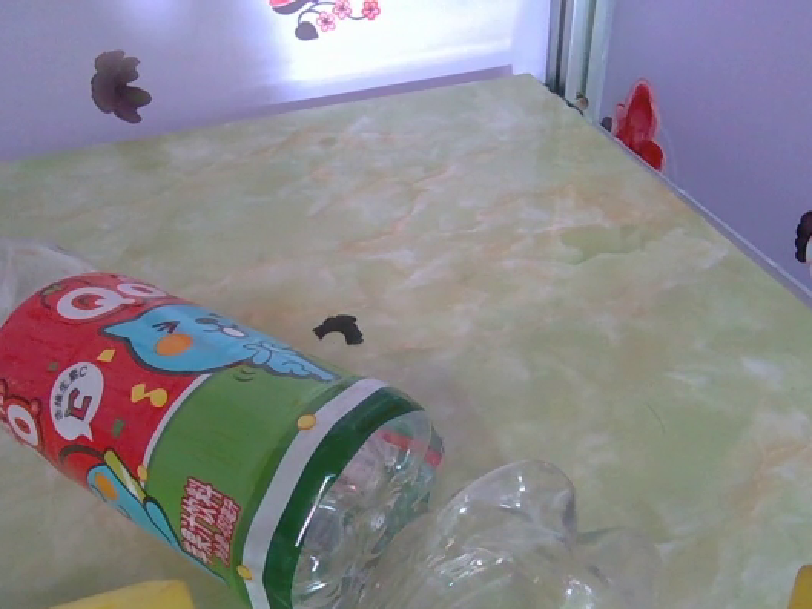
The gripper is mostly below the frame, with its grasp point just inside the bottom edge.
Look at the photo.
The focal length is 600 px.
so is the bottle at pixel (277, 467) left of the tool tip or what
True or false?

true

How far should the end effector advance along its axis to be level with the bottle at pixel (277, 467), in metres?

0.037 m.

